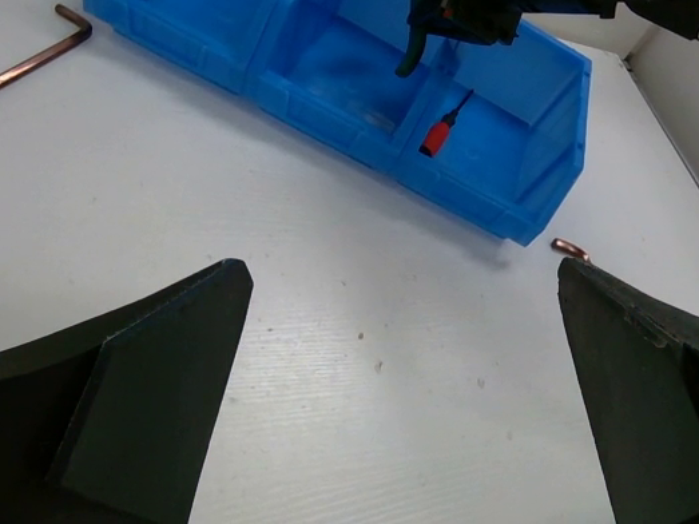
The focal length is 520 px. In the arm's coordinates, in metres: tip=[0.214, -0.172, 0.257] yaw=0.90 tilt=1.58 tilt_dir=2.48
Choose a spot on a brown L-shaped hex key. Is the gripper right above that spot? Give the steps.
Brown L-shaped hex key: at (20, 70)
Spot straight below the gripper: (252, 469)
Offset right in the picture ≈ -0.241 m
Offset up in the picture ≈ 0.271 m
Picture right, in the arm's axes = (cos(yaw), sin(yaw)) = (cos(0.90), sin(0.90)) = (0.622, 0.783)
Picture up, in the arm's axes = (-sin(yaw), cos(yaw)) = (-0.783, 0.622)
Move = offset right × picture right + offset up × picture up = -0.241 × (0.622, 0.783) + 0.271 × (-0.783, 0.622) = (-0.362, -0.020) m
New position = tip + move = (0.214, -0.172) + (-0.362, -0.020) = (-0.148, -0.192) m
Length of the move = √((-0.362)² + (-0.020)²) = 0.363 m
Lined up (within 0.02 m)? 0.363 ≥ 0.02, so no
